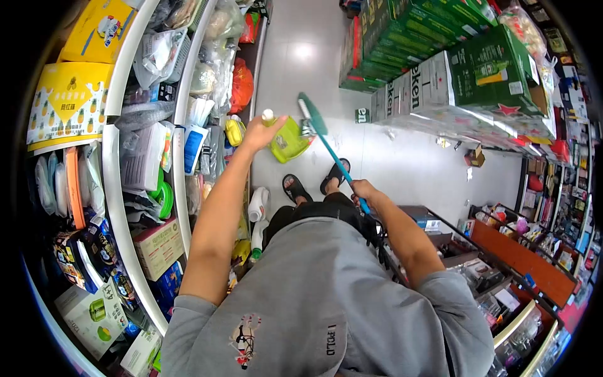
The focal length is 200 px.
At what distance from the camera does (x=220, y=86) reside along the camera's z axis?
65.6cm

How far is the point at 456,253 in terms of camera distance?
0.903 meters

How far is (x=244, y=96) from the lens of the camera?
934 millimetres

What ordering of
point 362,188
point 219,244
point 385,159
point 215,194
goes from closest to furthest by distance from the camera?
point 219,244, point 215,194, point 362,188, point 385,159

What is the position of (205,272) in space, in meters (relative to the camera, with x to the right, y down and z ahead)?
(-0.154, 0.122, 0.233)

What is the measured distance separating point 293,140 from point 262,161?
9.73 inches

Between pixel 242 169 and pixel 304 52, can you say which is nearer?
pixel 242 169

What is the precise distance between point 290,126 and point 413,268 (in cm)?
114.3

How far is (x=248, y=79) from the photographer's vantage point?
3.050 ft

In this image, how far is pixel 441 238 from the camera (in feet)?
3.621

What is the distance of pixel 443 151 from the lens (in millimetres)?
1415

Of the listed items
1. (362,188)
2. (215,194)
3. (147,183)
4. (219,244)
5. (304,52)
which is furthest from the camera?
(304,52)

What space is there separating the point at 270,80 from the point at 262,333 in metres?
1.359

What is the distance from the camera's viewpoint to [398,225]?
409mm

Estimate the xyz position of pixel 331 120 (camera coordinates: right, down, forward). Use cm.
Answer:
(13.7, -46.3, 128.1)

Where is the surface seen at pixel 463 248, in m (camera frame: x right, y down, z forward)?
(1.010, 0.399, 0.947)

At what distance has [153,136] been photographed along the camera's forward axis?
398 millimetres

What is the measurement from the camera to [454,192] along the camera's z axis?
1.546m

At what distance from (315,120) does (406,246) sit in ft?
3.477

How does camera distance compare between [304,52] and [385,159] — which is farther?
[385,159]

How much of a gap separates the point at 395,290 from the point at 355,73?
1.055 m

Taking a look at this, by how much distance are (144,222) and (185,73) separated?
45.3cm

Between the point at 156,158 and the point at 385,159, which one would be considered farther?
the point at 385,159
